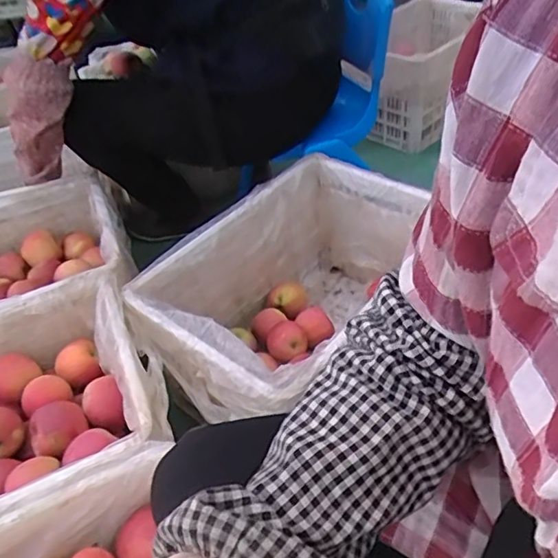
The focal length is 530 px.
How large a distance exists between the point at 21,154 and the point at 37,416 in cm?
54.2

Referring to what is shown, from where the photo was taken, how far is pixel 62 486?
0.595 m

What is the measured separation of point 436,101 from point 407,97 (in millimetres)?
115

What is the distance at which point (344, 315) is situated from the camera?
1130 millimetres

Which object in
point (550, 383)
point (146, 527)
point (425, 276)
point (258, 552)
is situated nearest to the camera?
point (550, 383)

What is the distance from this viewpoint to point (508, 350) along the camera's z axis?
255 millimetres

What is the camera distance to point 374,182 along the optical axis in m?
1.001

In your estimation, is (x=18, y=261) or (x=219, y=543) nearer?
(x=219, y=543)

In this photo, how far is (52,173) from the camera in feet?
3.612

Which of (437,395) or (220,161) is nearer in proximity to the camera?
(437,395)

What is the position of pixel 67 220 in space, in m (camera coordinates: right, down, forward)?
(-0.446, -0.122, 1.124)

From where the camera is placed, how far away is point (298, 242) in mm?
1134

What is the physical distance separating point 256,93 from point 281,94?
0.073 meters

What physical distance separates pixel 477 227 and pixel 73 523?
567mm

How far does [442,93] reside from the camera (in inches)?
62.07

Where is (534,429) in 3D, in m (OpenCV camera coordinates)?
(0.117, 0.069, 0.244)

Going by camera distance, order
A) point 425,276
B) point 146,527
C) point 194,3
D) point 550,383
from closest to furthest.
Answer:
1. point 550,383
2. point 425,276
3. point 146,527
4. point 194,3

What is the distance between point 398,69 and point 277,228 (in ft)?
2.486

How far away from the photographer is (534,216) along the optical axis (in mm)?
214

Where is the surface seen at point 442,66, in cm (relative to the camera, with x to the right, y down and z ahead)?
(47.1, -61.4, 154.1)

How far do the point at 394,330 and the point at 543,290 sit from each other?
0.597 feet

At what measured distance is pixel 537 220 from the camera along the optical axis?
0.694 ft

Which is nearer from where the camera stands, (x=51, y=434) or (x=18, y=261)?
(x=51, y=434)
